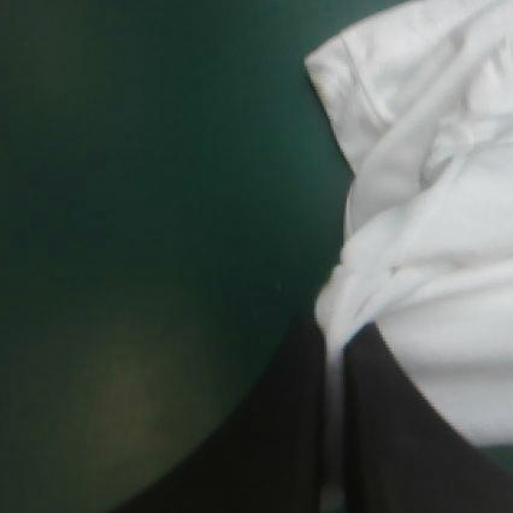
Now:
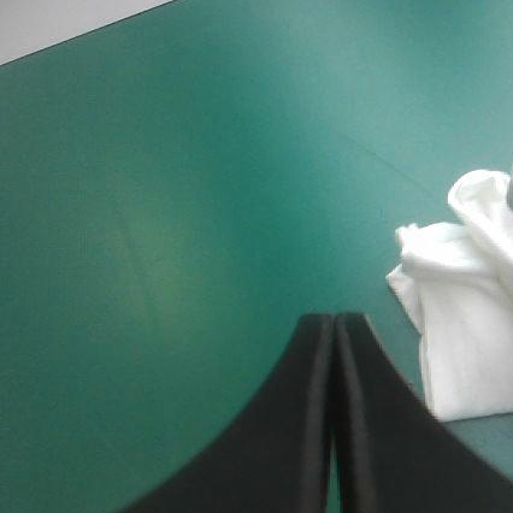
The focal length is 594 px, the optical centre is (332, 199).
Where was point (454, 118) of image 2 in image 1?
out of view
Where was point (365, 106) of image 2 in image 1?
out of view
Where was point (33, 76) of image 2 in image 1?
out of view
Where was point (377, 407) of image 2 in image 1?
on the gripper
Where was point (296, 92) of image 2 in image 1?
out of view
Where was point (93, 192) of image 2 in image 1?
out of view
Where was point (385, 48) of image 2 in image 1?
out of view
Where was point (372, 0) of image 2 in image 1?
out of view
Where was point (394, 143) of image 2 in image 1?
out of view
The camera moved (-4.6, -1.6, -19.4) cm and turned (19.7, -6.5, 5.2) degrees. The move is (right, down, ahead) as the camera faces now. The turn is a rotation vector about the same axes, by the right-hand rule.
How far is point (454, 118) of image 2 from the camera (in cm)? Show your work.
Same point in image 1: out of view, so can't triangulate
Depth ≈ 47.2 cm
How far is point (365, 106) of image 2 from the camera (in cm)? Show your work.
Same point in image 1: out of view, so can't triangulate
Depth ≈ 49.7 cm
